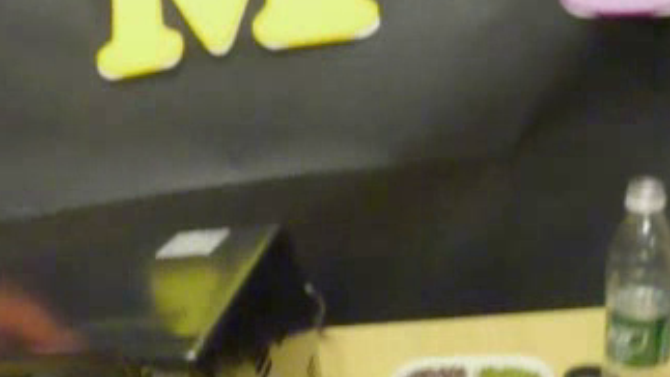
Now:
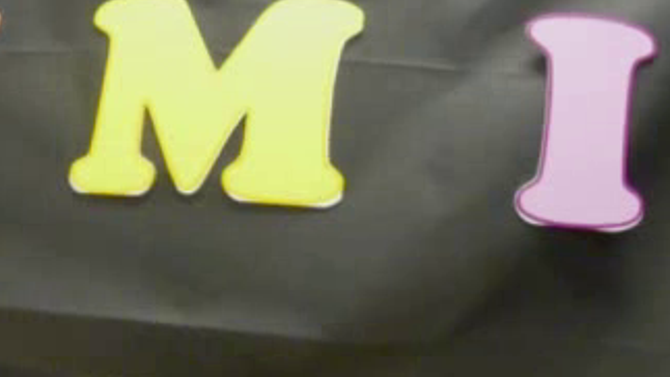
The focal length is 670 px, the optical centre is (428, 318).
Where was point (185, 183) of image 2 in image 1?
[217, 43]
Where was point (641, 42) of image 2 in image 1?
out of view
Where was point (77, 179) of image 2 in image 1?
[107, 66]
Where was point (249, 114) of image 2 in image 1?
out of view
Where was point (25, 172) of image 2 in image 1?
[53, 74]
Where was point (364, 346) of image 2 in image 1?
[436, 172]
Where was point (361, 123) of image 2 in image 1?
out of view
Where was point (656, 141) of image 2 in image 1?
out of view
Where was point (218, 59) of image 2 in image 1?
out of view
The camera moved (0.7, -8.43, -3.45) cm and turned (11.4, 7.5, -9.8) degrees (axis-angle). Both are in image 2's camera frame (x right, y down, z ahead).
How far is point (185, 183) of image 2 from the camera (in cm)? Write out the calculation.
Same point in image 1: (217, 43)
Lens distortion: too large to triangulate
Estimated depth ~ 77.9 cm
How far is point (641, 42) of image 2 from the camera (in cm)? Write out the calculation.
Same point in image 1: out of view, so can't triangulate
Estimated depth ~ 75.5 cm
